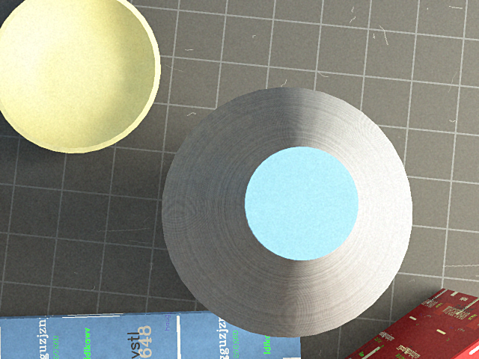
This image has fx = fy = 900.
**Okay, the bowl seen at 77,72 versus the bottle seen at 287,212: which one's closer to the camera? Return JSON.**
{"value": "bottle"}

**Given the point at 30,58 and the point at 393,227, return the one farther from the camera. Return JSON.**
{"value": "point at 30,58"}

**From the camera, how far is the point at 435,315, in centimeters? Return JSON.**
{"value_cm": 49.0}

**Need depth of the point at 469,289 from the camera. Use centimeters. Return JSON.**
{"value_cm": 54.5}

